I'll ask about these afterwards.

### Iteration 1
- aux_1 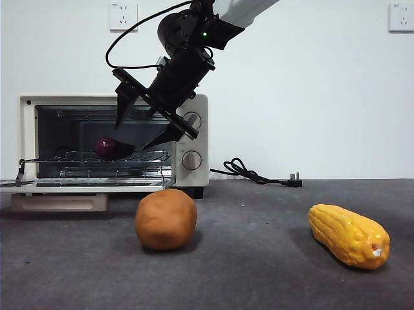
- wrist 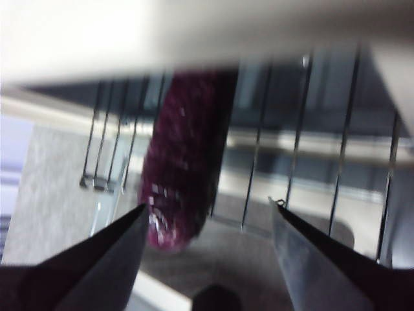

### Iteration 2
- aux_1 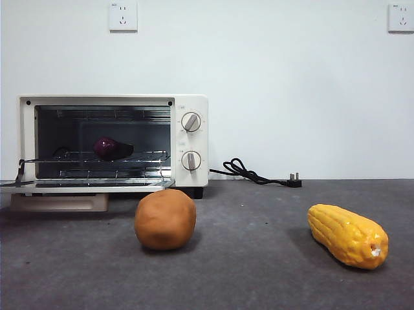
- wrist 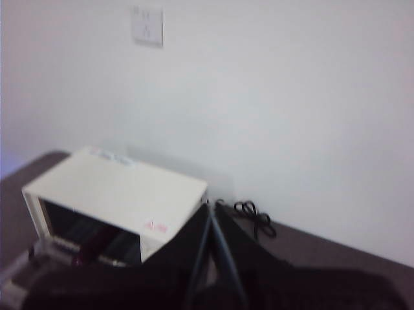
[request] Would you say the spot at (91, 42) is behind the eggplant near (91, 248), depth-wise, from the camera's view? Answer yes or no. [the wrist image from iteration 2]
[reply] Yes
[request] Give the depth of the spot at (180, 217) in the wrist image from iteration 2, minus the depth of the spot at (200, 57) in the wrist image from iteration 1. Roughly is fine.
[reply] 527 millimeters
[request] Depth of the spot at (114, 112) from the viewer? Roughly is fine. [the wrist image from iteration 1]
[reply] ~278 millimeters
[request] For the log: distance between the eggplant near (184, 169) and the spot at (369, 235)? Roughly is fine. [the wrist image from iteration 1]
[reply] ~129 millimeters
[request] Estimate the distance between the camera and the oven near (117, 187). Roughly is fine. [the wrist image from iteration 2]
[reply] ~666 millimeters
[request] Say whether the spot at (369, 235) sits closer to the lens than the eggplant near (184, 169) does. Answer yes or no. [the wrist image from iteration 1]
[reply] No
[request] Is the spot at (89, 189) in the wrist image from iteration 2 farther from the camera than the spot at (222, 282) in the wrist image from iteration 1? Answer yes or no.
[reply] Yes
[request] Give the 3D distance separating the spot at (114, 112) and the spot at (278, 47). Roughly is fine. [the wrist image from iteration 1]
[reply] ~237 millimeters
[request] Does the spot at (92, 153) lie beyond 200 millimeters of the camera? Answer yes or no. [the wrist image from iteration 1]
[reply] Yes
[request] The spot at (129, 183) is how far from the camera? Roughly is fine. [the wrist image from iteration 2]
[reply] ~683 millimeters
